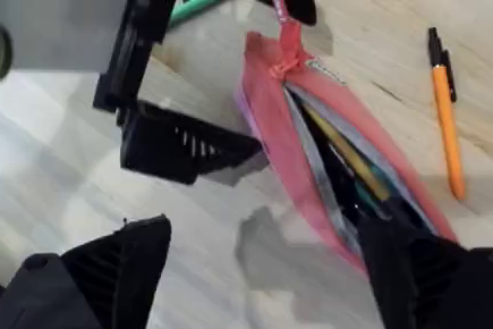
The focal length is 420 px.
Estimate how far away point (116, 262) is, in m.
0.149
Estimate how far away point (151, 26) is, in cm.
23.1
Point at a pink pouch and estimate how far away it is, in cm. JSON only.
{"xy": [282, 68], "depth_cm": 28.3}
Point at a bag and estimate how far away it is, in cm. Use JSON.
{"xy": [348, 175], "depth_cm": 33.5}
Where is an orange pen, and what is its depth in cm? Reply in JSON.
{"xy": [443, 84], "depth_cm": 34.3}
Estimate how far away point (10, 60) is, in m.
0.146
